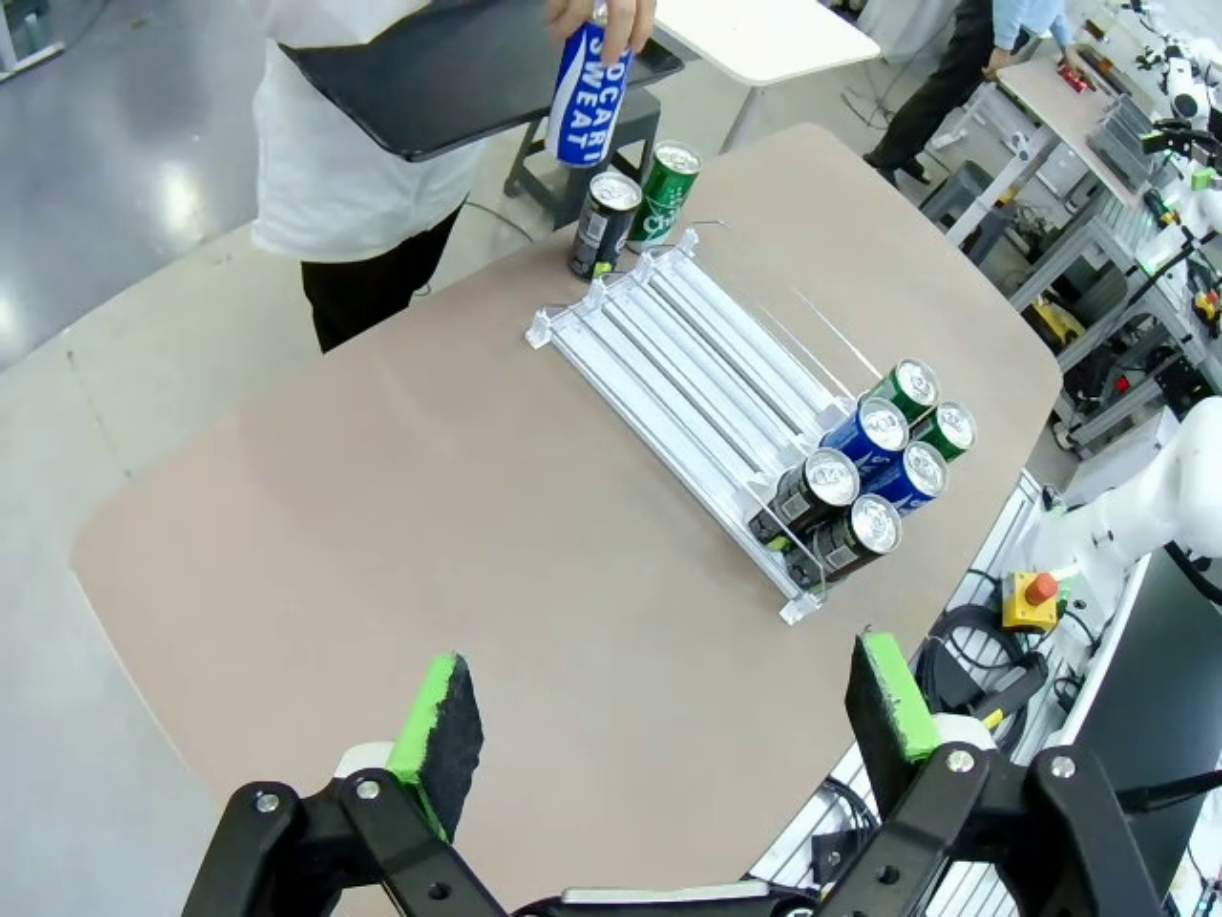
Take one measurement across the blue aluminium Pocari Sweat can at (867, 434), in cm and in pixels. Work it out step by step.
True size: about 5.3 cm
Edges: (849, 417), (893, 460)
Apparent size = sqrt((893 - 849)^2 + (460 - 417)^2) = 62 px
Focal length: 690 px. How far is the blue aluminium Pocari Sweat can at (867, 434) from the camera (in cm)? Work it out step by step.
Distance = focal length * true size / apparent size = 690 * 5.3 / 62 = 59.0 cm
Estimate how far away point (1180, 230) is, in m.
1.663
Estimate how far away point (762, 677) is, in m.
0.592
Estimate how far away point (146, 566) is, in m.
0.482
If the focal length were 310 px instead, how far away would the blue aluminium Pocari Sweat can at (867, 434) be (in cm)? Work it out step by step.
Distance = focal length * true size / apparent size = 310 * 5.3 / 62 = 26.5 cm
